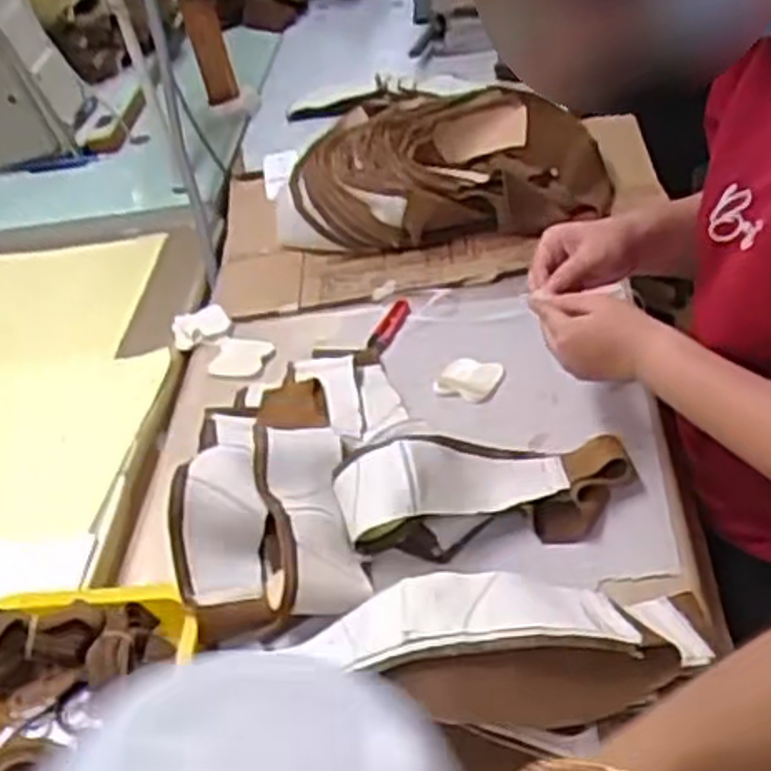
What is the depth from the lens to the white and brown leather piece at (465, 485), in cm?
90.0
